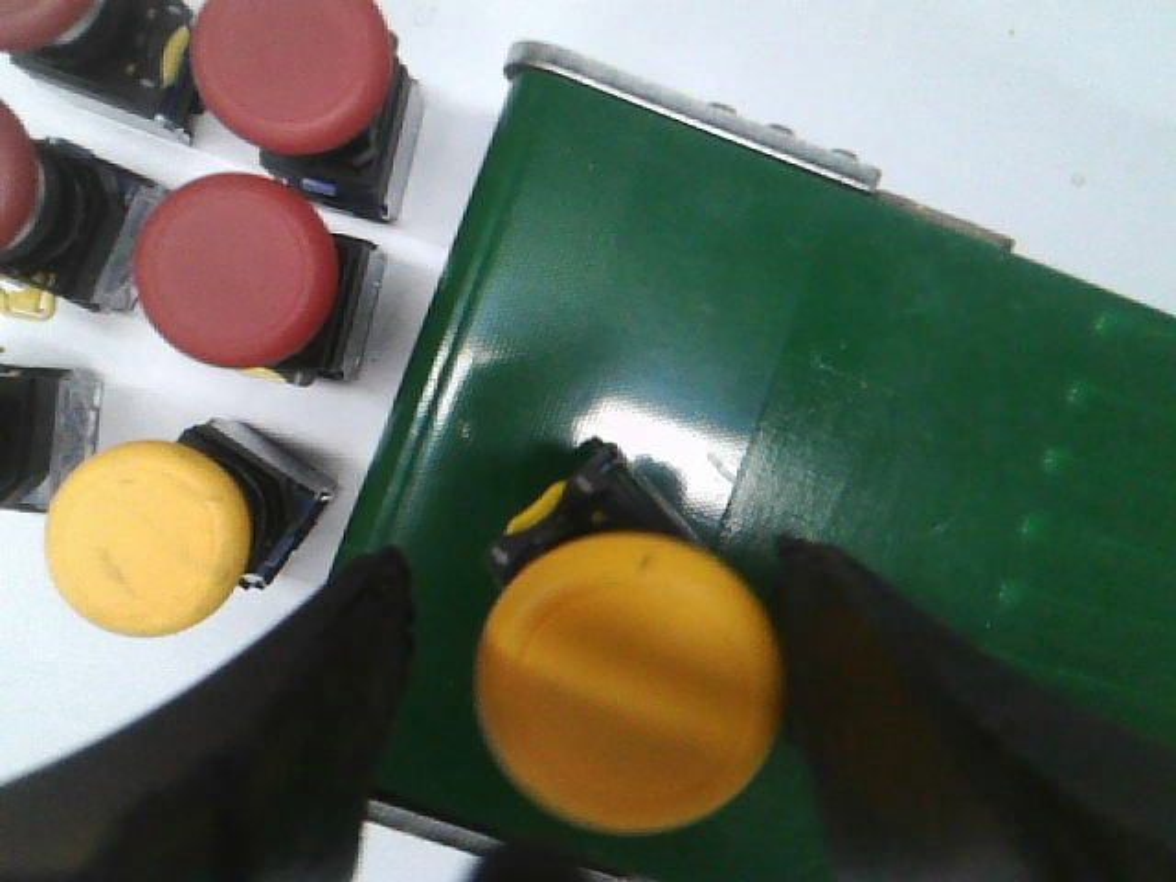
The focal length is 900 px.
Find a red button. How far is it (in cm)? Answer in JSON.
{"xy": [234, 256], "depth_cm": 17.6}
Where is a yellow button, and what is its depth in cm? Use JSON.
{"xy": [149, 533], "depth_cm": 17.5}
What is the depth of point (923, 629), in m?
0.096
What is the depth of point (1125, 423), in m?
0.194
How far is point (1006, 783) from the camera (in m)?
0.073
